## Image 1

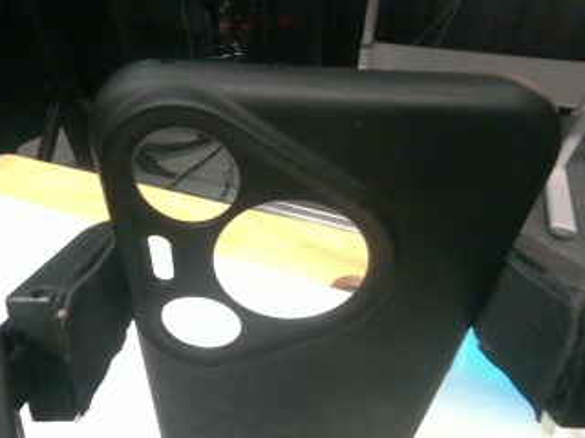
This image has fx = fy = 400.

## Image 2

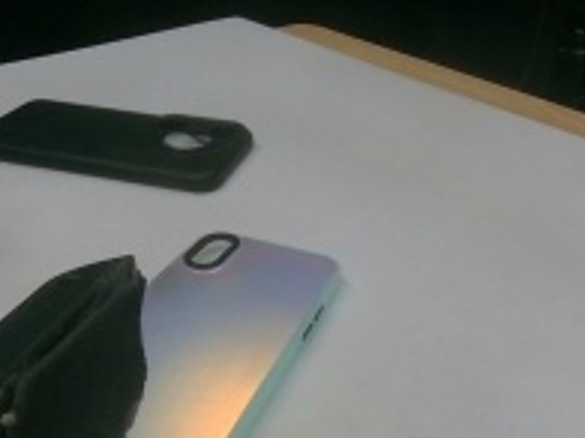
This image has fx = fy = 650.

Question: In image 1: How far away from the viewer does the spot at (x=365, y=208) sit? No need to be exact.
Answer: 7 centimeters.

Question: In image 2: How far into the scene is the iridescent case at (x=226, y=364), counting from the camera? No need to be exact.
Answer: 25 centimeters.

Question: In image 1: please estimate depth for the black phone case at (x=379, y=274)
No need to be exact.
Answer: 8 centimeters.

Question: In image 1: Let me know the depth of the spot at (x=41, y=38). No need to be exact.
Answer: 119 centimeters.

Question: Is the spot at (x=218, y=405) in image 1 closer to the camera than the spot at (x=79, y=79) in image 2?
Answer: Yep.

